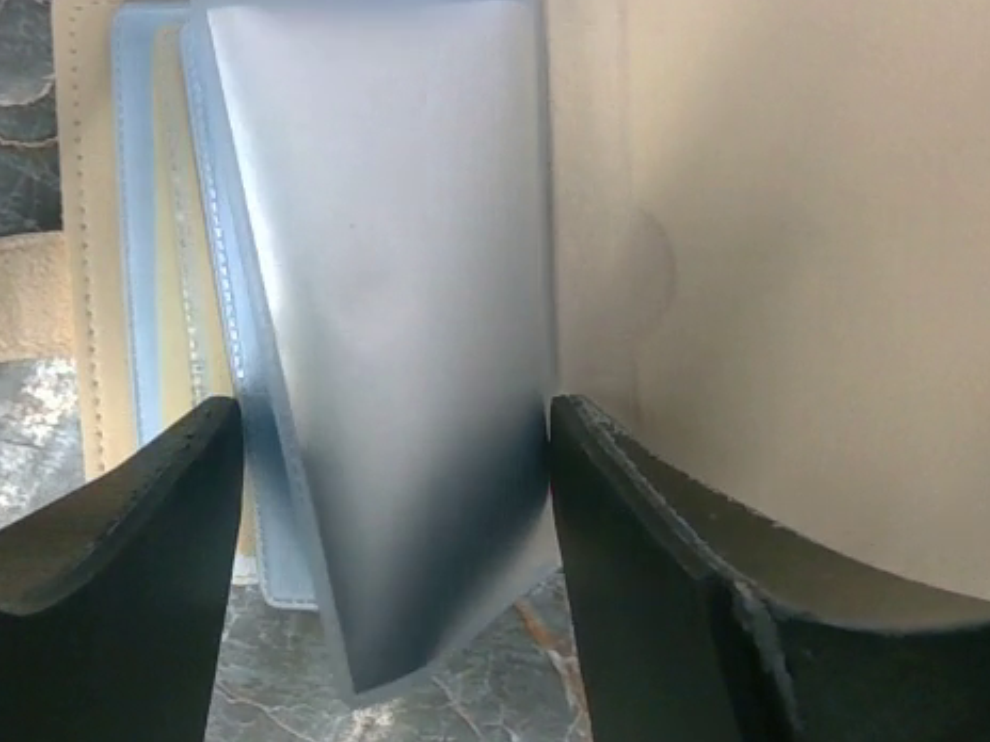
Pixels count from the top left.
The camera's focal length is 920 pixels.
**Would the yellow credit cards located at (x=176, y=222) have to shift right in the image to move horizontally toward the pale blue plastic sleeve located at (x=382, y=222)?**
Yes.

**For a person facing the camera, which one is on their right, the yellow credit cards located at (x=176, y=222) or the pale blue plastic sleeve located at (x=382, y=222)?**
The yellow credit cards.

